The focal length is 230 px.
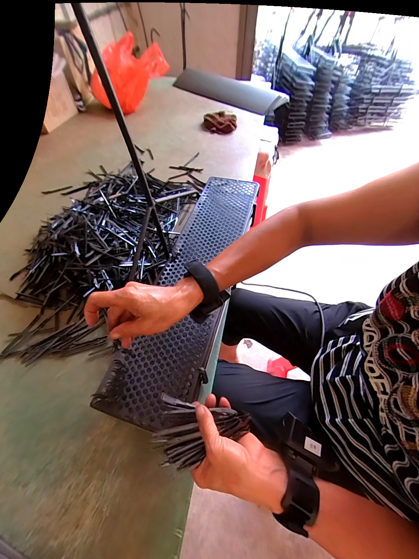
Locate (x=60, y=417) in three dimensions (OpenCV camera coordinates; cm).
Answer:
(-26.6, 24.6, 40.2)

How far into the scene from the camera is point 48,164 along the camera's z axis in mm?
842

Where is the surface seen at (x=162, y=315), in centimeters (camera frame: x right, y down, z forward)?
(-5.9, 4.6, 28.5)

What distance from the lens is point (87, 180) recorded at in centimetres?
76.7

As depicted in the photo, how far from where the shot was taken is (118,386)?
0.349 meters

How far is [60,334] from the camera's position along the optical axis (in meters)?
0.481

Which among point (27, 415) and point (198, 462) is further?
point (27, 415)

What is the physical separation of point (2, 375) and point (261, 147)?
1160 mm

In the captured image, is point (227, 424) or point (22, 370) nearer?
point (227, 424)

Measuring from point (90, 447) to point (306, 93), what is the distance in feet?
6.417

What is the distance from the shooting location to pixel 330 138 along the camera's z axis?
6.001 ft

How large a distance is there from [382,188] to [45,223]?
2.539 ft

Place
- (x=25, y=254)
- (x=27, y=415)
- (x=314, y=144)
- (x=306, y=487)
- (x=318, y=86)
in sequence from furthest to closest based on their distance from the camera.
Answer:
(x=314, y=144), (x=318, y=86), (x=25, y=254), (x=27, y=415), (x=306, y=487)

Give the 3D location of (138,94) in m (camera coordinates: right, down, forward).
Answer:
(-0.299, -0.777, 0.947)

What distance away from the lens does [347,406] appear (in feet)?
1.145

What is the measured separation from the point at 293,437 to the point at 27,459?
427 mm

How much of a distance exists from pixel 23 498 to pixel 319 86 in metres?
2.225

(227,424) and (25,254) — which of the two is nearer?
(227,424)

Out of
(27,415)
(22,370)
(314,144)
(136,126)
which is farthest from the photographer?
(314,144)

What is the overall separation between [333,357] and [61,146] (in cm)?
118.1

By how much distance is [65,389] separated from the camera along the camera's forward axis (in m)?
0.428

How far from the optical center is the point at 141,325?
0.286 metres

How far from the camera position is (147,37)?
1.279 metres
